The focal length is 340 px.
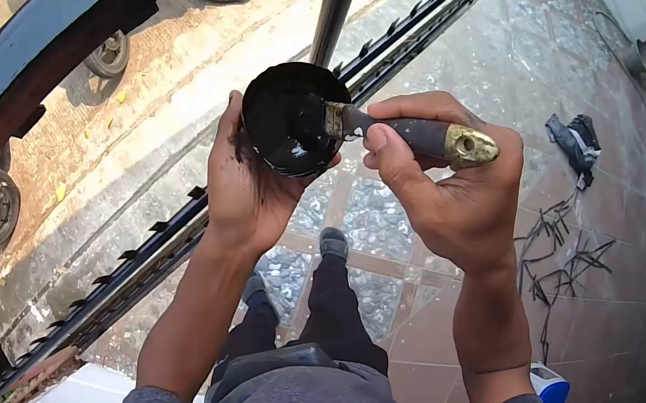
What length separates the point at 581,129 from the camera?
4.509 feet

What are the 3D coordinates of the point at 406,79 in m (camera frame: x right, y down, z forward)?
(0.425, -0.594, 1.566)

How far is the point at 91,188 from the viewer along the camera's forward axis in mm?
1413

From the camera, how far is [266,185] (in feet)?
0.947

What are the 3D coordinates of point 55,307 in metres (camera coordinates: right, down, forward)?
(-1.381, 0.627, 1.311)

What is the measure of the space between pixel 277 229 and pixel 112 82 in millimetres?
1750

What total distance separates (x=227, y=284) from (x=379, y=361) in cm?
48.2

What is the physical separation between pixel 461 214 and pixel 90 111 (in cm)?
189.5

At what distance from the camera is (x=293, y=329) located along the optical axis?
1295mm

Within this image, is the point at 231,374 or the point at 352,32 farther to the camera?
the point at 352,32

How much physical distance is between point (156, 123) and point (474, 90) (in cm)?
160.8

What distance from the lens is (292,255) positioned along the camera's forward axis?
1386 millimetres

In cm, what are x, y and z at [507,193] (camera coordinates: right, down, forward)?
(9.8, -0.1, 16.0)

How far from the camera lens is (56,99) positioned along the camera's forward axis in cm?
136.0

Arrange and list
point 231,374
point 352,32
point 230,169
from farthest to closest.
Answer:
point 352,32, point 231,374, point 230,169

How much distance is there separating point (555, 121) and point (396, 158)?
1.785 meters

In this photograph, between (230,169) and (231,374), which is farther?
(231,374)

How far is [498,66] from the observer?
5.039ft

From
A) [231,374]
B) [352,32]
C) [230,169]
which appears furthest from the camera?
[352,32]

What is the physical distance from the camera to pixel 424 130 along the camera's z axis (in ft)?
0.565

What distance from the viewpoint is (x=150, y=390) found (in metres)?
0.275

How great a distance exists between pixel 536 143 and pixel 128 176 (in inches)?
79.40
